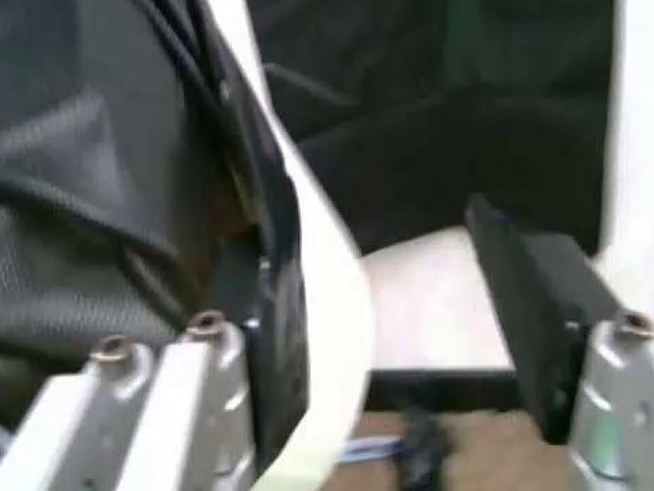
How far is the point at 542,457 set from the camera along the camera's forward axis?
50.0 cm

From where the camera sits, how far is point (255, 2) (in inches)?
14.90

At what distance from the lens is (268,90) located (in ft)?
1.33

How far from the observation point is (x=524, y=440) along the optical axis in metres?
0.52
